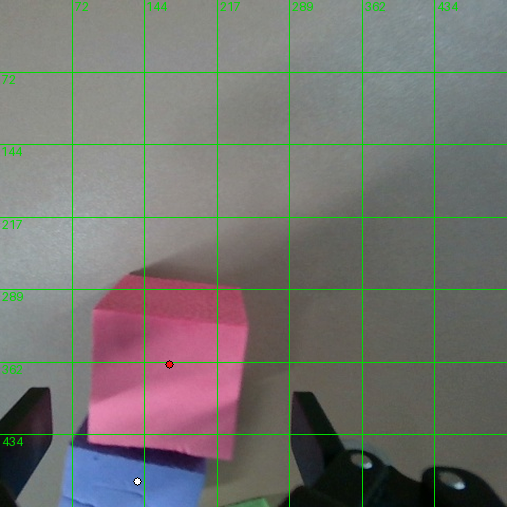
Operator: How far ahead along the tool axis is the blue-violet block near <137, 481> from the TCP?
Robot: 0.5 centimeters
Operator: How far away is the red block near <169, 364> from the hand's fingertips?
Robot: 2.0 centimeters
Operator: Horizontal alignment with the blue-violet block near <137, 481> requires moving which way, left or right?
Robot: left
